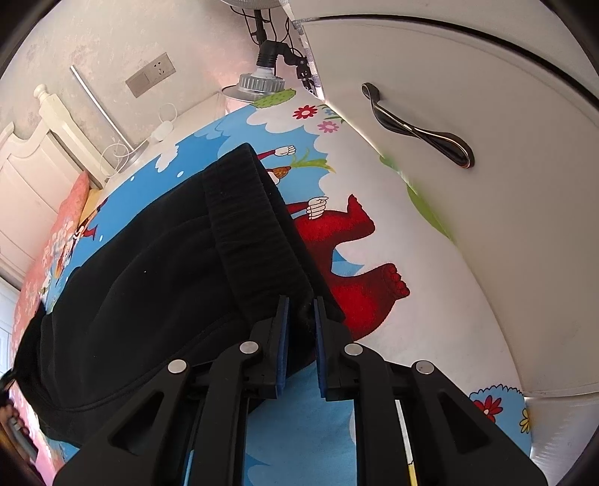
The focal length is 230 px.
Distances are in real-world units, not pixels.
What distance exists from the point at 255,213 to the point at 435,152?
12.9cm

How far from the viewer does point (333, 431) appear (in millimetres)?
104

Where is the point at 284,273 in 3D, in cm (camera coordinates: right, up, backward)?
(-1.0, -1.5, -13.2)

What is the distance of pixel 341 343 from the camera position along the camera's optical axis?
83mm

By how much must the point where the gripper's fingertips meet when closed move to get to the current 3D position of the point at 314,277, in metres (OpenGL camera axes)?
(0.006, 0.019, -0.007)

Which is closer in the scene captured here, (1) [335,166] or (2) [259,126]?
(1) [335,166]

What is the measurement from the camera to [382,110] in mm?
128

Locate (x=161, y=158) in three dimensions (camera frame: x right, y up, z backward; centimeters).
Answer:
(-27.3, 17.4, -36.5)

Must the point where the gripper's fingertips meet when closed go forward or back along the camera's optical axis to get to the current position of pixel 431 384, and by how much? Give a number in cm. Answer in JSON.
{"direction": "back", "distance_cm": 7.4}

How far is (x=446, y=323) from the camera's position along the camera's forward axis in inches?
4.64

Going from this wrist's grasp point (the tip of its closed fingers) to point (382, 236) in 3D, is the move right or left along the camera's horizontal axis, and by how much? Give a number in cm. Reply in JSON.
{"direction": "right", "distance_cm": 5.8}

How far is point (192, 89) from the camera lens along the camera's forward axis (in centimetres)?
58.7

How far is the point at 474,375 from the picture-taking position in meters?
0.09

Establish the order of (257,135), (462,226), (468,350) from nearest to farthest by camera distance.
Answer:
(468,350)
(462,226)
(257,135)

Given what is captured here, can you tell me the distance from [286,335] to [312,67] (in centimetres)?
43.6

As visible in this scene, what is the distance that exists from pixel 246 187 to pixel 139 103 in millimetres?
795

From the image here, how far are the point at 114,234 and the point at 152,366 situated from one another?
0.942 ft

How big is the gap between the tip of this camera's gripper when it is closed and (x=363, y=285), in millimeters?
45

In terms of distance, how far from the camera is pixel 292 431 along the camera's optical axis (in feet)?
0.36

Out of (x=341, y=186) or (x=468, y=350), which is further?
(x=341, y=186)

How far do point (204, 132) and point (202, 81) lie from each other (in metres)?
0.45

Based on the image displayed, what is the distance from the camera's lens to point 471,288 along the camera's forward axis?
0.404 feet

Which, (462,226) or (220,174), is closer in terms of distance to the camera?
(462,226)

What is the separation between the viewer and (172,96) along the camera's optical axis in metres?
0.57

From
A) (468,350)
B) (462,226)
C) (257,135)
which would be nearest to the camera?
(468,350)

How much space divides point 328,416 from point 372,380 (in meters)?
0.08

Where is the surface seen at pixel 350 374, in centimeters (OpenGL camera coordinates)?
(1.6, -4.2, -6.7)
